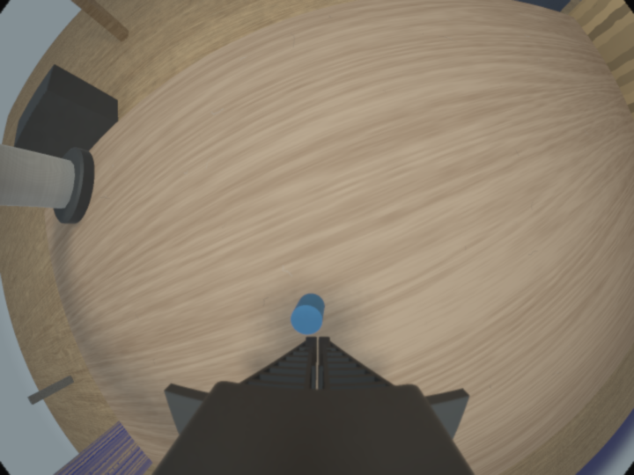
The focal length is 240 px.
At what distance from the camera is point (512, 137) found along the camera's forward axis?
0.147 metres

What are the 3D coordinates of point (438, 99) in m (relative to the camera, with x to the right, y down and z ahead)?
(0.096, -0.109, 0.152)

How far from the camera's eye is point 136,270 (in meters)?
0.174

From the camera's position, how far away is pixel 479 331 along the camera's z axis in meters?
0.152

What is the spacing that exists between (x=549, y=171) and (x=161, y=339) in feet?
1.280

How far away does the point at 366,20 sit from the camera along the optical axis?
0.154m

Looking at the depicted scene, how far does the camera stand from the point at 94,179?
17.9 cm

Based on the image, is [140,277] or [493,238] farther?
[140,277]

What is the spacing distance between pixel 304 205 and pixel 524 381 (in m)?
0.274

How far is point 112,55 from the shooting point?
3.004 feet

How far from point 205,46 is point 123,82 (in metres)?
0.602

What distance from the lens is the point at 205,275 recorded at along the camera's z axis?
16.8cm

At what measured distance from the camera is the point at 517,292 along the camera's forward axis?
0.488 ft

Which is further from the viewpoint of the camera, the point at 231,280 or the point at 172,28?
the point at 172,28

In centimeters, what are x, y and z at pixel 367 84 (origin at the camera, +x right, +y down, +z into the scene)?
(3.9, -11.7, 15.6)

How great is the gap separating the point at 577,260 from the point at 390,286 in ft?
0.704

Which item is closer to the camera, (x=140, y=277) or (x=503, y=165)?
(x=503, y=165)
